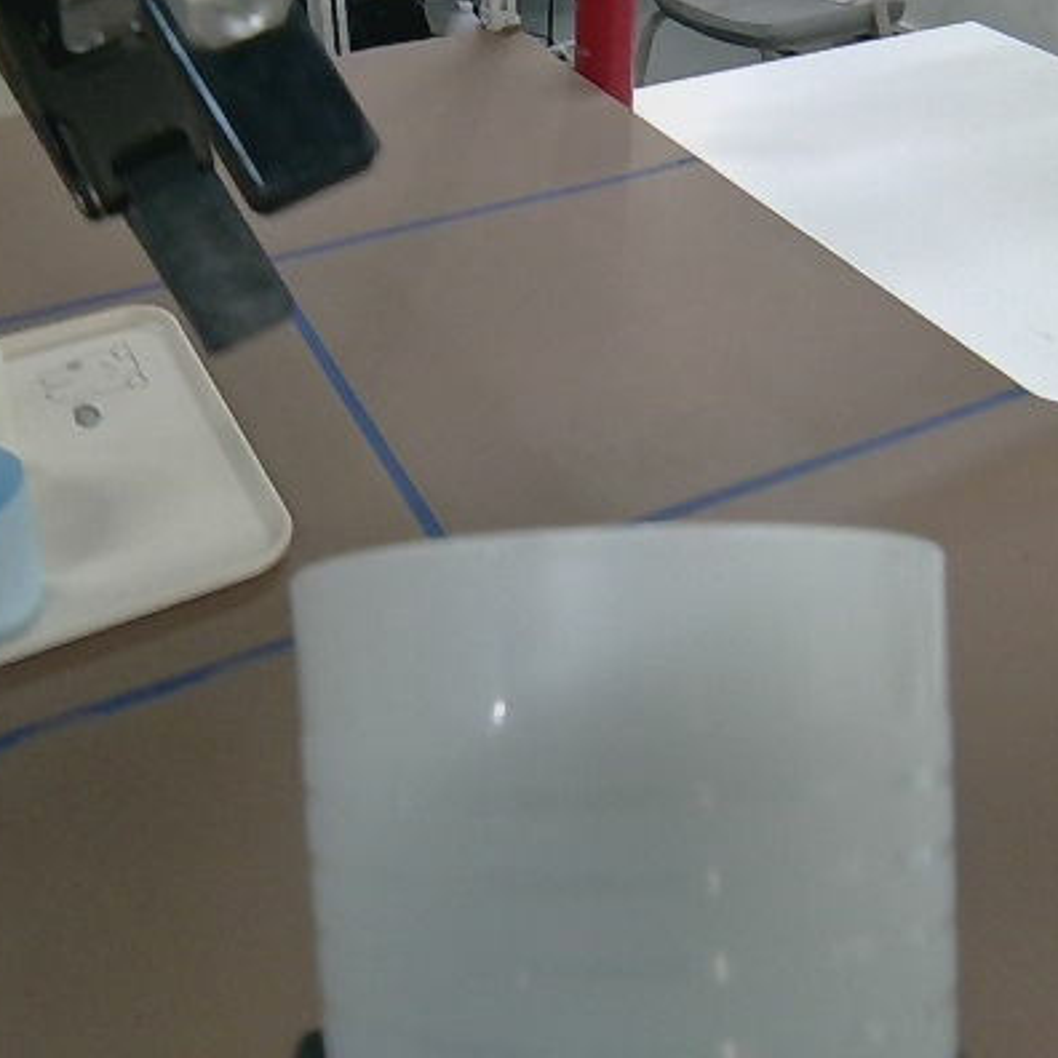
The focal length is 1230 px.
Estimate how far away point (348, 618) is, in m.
0.126
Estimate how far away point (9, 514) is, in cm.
60.4
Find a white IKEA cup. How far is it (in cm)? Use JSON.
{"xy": [631, 810], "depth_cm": 10.3}
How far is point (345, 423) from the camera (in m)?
0.792
